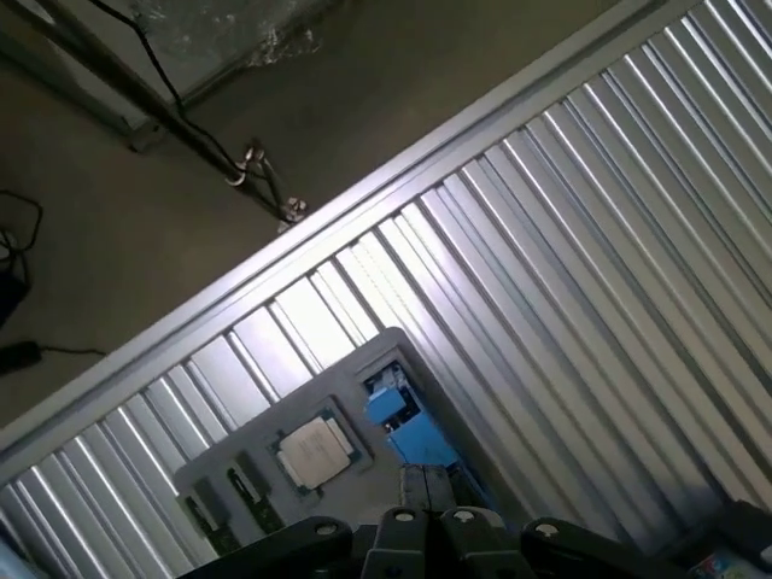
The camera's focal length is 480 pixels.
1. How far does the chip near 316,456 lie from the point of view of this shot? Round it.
0.34 m, roughly.
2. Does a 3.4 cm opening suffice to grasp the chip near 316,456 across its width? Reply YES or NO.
NO
